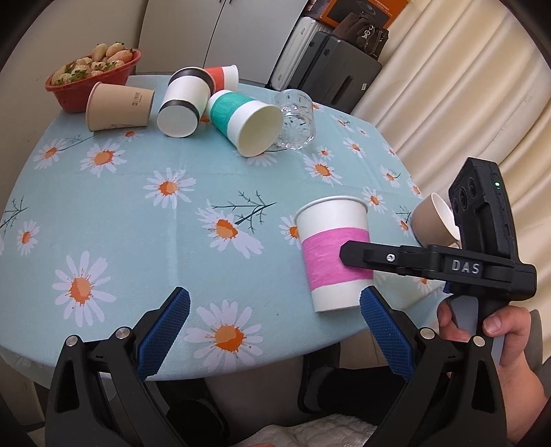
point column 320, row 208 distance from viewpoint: 7.0 in
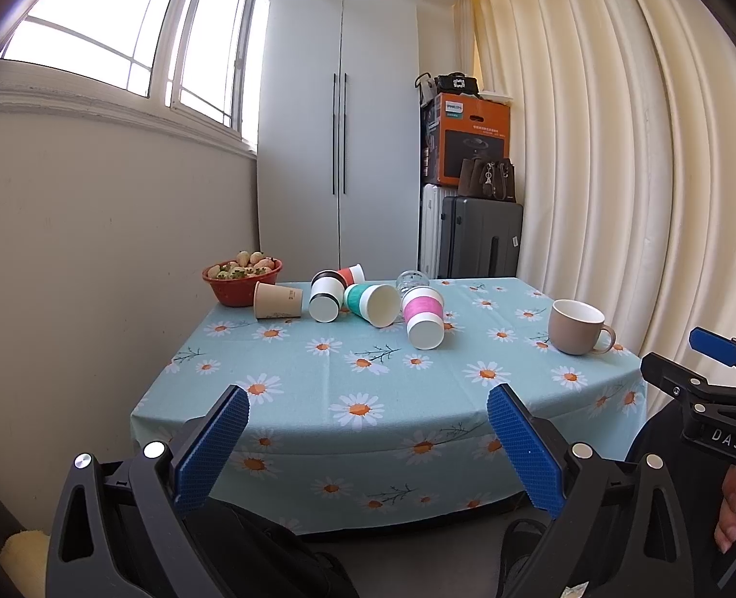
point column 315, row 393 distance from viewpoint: 13.7 in
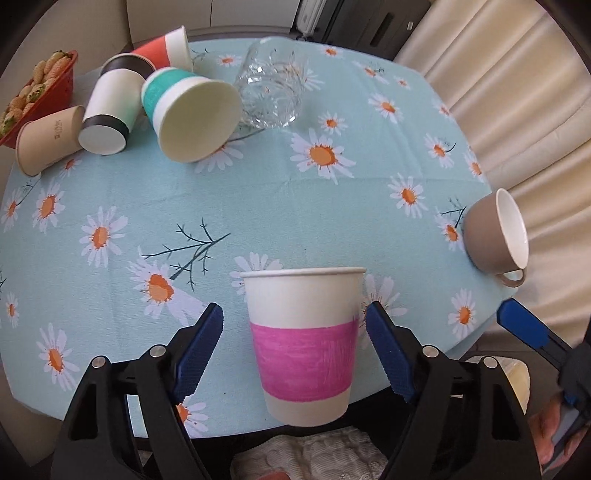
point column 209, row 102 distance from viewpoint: 5.4 in
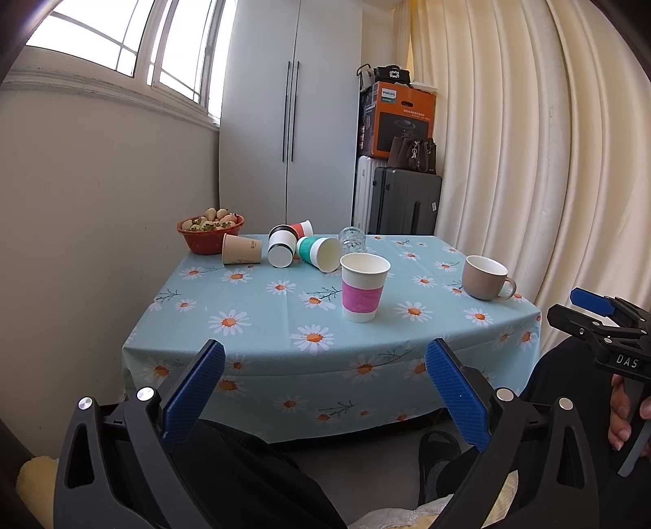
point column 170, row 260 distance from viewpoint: 38.8 in
